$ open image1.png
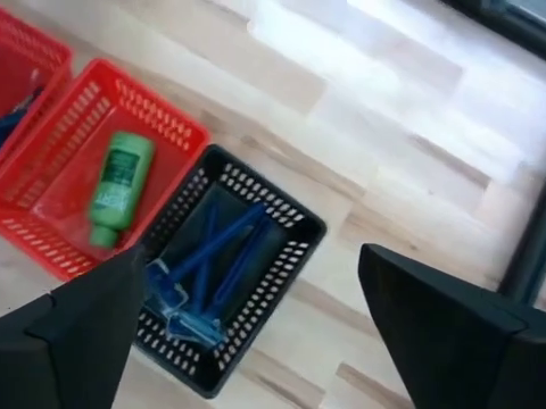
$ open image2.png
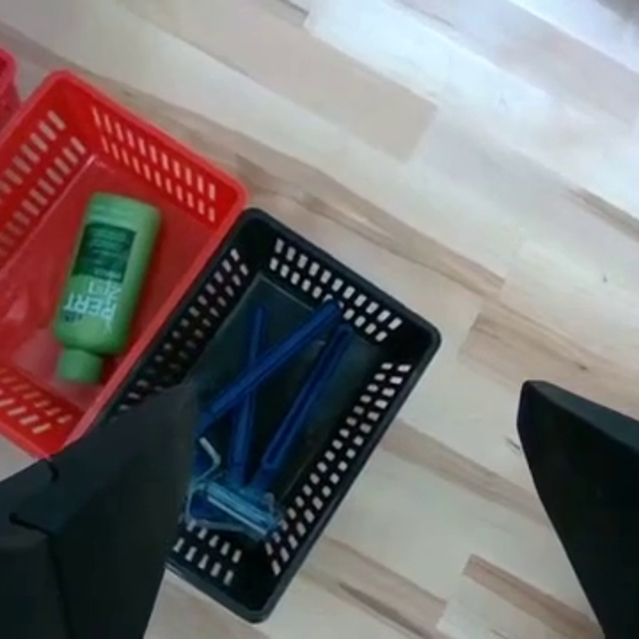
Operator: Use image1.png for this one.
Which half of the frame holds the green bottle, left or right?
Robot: left
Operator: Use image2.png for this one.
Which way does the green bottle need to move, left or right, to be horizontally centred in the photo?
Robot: right
